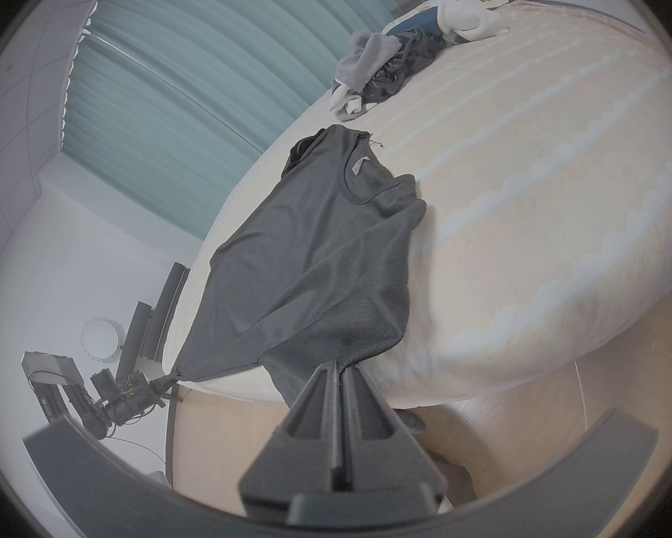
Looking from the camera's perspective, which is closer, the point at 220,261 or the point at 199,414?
the point at 220,261

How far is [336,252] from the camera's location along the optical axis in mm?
187

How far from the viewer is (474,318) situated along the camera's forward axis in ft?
0.335

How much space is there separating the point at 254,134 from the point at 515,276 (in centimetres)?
191.0

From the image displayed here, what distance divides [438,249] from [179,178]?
8.114 ft

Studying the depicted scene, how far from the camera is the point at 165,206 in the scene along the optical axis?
6.054 ft

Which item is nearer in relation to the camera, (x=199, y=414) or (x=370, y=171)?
(x=370, y=171)

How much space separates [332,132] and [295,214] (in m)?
0.208

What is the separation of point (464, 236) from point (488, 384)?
103 mm

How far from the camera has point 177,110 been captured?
108.4cm

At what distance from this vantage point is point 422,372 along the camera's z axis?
0.382 feet

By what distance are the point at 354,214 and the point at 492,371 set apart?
0.185 metres

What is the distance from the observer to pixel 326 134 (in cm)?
37.1

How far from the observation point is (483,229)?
114mm

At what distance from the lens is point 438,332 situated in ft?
0.374

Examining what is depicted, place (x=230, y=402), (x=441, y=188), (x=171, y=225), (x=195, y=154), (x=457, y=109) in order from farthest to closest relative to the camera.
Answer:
1. (x=171, y=225)
2. (x=195, y=154)
3. (x=230, y=402)
4. (x=457, y=109)
5. (x=441, y=188)

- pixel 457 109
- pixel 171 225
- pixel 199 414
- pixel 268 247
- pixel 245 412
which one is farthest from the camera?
pixel 171 225

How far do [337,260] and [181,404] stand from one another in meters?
2.609

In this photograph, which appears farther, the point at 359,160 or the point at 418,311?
the point at 359,160

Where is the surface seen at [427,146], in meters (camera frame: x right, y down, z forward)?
(0.102, -0.135, 0.184)

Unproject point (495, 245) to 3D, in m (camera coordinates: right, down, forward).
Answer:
(0.103, -0.014, 0.106)

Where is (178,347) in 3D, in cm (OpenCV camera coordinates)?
(-57.5, 29.0, 57.5)

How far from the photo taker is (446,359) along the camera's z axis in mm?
108
